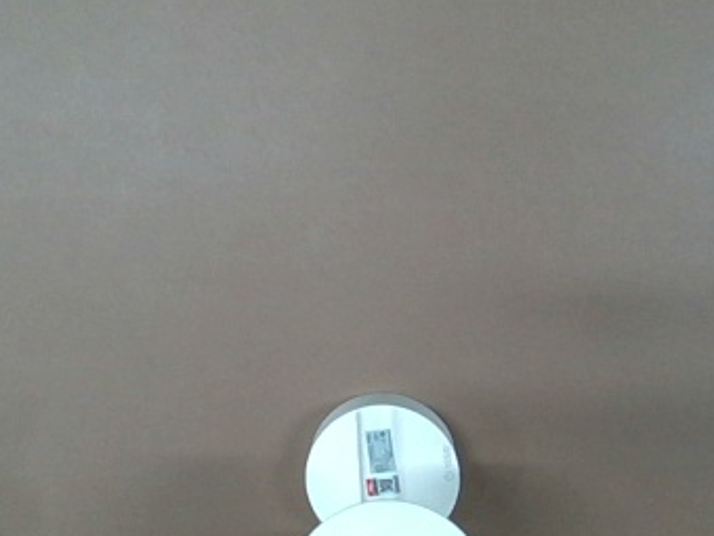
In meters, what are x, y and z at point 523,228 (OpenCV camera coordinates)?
(0.127, -0.029, 0.622)

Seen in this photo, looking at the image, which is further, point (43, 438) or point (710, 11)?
point (43, 438)

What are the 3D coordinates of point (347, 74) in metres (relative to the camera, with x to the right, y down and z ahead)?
(-0.007, -0.142, 0.617)

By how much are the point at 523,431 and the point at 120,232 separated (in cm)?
35.1

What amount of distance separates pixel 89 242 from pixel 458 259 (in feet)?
0.935

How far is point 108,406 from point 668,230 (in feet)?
1.502

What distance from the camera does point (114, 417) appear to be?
64.4cm

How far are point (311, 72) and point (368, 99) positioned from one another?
4.6 cm

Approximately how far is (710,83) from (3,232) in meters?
0.546

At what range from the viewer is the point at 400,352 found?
0.633 metres

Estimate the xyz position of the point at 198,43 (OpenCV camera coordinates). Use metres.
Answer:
(-0.117, -0.165, 0.618)

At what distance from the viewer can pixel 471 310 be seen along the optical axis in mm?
629

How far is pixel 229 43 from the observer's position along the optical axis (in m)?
0.617

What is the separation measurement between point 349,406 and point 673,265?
27.0 cm

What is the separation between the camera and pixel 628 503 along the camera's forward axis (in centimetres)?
63.7

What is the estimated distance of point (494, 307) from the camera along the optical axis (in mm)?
628

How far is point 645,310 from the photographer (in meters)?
0.625

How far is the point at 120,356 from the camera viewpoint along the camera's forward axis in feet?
2.098

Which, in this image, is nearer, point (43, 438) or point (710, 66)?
point (710, 66)

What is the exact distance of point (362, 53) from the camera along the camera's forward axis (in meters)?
0.615
